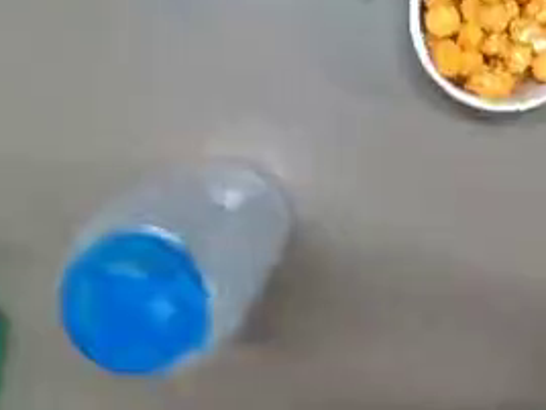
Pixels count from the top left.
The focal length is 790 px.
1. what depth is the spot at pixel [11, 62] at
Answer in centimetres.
About 58.6 cm
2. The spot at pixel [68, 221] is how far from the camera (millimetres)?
About 597 mm
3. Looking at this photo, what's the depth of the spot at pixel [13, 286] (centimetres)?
About 61.0 cm
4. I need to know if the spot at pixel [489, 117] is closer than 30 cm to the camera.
No
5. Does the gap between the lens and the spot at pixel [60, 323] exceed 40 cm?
Yes
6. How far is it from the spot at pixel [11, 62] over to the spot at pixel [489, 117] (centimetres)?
About 34.2 cm
